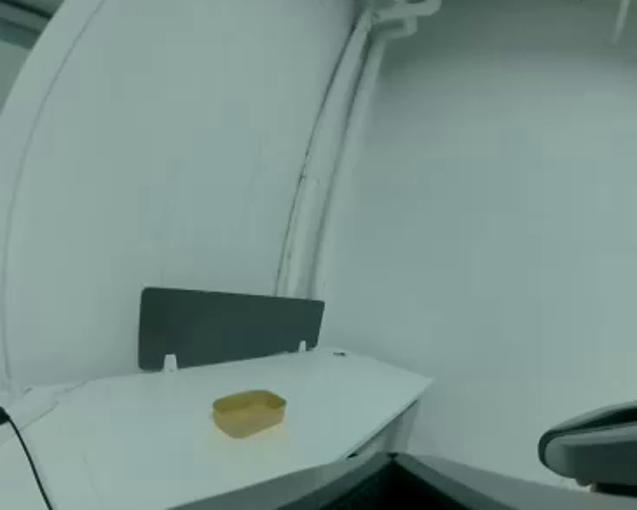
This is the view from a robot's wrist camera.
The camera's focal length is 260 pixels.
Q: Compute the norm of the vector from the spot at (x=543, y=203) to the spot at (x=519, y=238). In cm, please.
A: 20 centimetres.
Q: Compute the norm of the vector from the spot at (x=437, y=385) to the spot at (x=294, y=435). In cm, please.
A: 82 centimetres.
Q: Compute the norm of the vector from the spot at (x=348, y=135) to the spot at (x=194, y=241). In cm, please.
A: 100 centimetres.
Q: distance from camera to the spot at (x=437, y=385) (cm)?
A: 102 centimetres.
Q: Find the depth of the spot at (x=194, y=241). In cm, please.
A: 93 centimetres.
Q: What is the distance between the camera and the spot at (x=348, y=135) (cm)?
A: 148 centimetres.
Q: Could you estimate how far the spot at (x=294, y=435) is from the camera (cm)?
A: 51 centimetres.
